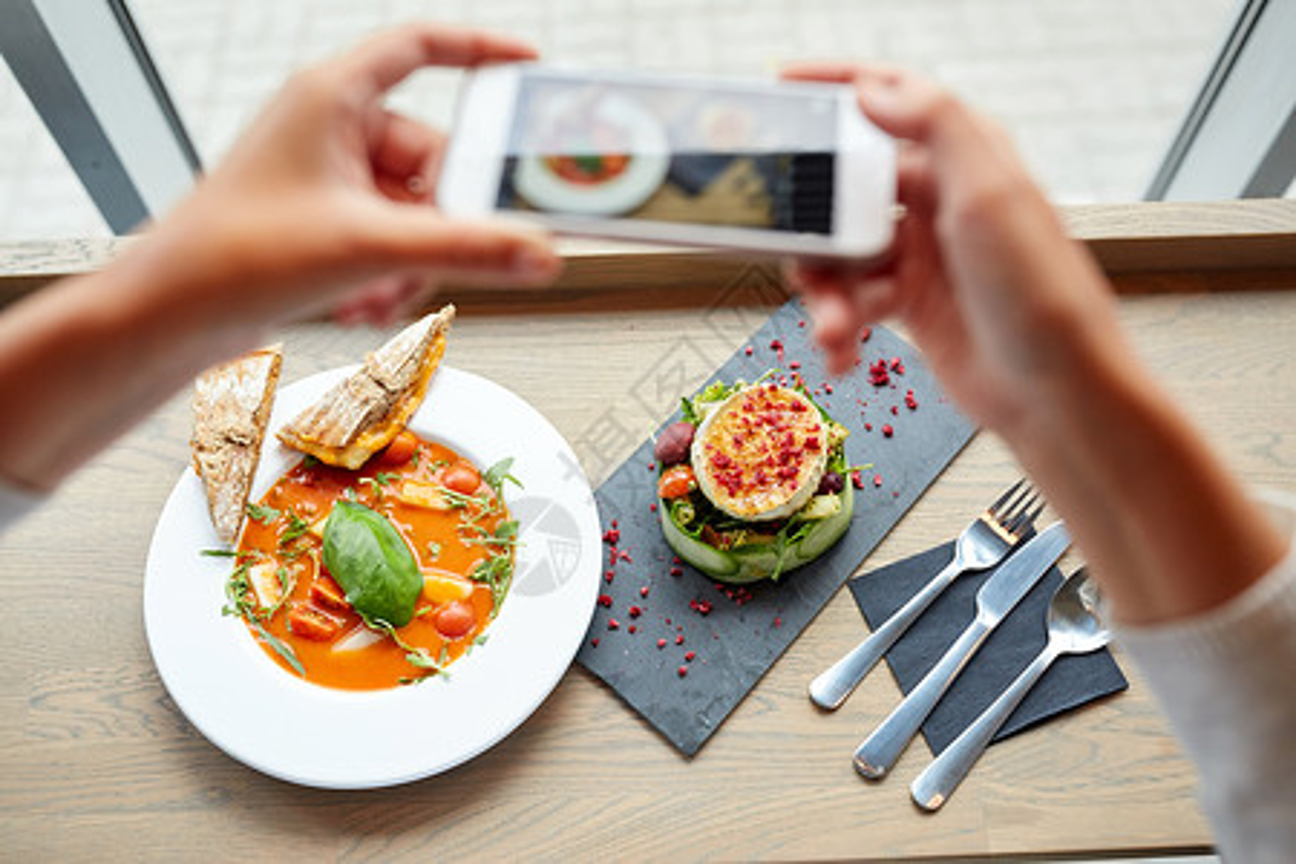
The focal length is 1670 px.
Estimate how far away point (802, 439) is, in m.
1.028
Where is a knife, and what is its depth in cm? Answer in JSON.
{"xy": [960, 649], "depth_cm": 100.8}
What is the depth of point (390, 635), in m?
1.009
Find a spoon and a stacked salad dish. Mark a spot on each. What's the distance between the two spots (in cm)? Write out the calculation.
Spoon: at (1061, 640), depth ≈ 100.9 cm
Stacked salad dish: at (753, 482), depth ≈ 101.7 cm
Offset across the image ≈ 20.9 cm
Depth offset = 101.7 − 100.9 = 0.8 cm
Straight-line distance = √(offset across the image² + depth offset²) = √(20.9² + 0.8²) = 20.9 cm
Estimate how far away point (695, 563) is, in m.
1.044
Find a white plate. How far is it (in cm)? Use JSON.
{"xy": [393, 715], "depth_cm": 98.0}
